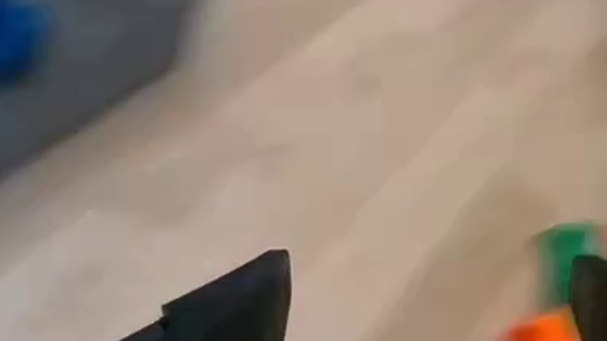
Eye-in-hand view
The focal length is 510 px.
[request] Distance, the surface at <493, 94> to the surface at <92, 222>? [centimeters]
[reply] 25.6 centimeters.
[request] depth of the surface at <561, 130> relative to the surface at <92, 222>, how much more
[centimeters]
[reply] 10.1 centimeters.
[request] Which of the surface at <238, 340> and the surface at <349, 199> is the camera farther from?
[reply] The surface at <349, 199>.
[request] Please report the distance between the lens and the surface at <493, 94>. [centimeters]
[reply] 34.3 centimeters.
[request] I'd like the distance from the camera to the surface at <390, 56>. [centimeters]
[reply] 33.1 centimeters.
